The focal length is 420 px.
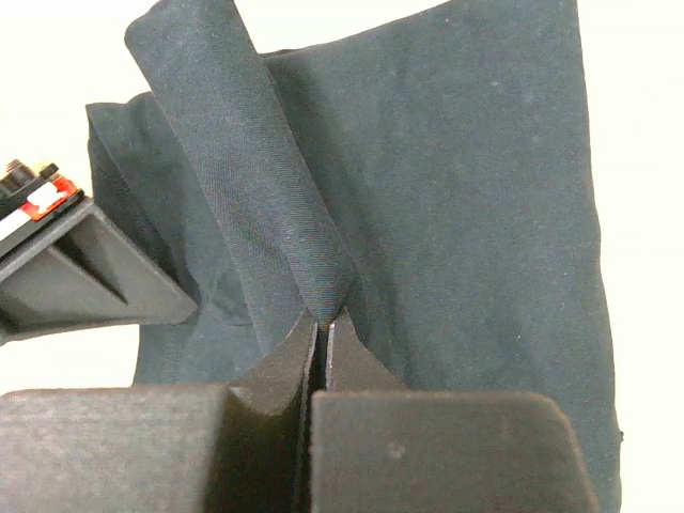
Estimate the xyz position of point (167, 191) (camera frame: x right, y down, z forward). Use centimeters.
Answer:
(-9.7, -3.9, 22.8)

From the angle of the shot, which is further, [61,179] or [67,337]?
[67,337]

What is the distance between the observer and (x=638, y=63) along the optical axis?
19.5cm

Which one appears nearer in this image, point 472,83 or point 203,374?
point 472,83

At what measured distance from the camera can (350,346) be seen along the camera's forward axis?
0.335 feet

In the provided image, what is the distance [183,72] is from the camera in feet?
0.504

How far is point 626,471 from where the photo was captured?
209mm

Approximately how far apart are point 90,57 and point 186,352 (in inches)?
7.30

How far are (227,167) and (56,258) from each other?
0.081 m

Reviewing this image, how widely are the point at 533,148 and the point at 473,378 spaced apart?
0.364 ft

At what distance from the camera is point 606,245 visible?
203 millimetres

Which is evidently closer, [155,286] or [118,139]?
[155,286]

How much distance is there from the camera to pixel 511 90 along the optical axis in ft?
0.643

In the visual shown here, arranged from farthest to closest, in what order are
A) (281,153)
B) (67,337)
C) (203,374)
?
(67,337), (203,374), (281,153)

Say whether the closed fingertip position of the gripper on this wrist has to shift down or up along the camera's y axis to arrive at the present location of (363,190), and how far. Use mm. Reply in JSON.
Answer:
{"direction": "up", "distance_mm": 52}

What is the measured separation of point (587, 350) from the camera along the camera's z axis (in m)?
0.185

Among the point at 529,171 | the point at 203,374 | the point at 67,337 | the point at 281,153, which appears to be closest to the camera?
the point at 281,153

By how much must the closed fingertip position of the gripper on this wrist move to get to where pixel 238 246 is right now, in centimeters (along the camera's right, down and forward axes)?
(-3.6, -2.3, 1.4)

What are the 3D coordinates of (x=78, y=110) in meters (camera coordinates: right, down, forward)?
(-0.163, -0.093, 0.252)

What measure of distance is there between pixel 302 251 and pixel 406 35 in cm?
13.6

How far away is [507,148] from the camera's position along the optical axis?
7.74 inches

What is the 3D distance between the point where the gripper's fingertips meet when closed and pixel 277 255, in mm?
28

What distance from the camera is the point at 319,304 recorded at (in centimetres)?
13.0

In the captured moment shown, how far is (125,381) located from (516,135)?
26.5 cm

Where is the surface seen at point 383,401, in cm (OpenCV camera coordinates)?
(0.3, 1.1, 3.4)

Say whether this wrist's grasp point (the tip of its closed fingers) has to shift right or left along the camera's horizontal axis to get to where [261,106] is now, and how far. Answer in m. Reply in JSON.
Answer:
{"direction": "left", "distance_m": 0.024}

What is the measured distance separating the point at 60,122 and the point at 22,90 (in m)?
0.033
